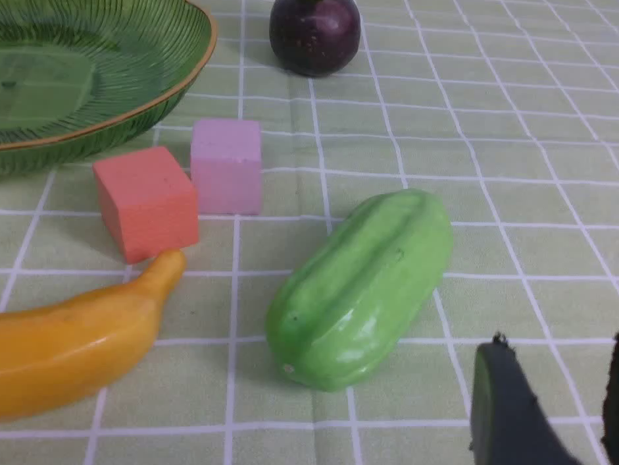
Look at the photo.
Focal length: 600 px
Comparing the gourd @ 360,291 with the surface at 544,64, the object at greater depth is the surface at 544,64.
Of the surface at 532,278 and the surface at 360,108, the shallower in depth is the surface at 532,278.
Seen from the camera, the surface at 217,162 lies at a depth of 29 cm.
Measured from the camera, the surface at 17,101 is 38 cm away.
In camera coordinates, the surface at 501,120 has a depth of 41 cm.
Measured point to point, the surface at 17,101 and the gourd @ 360,291 are 27 cm apart.
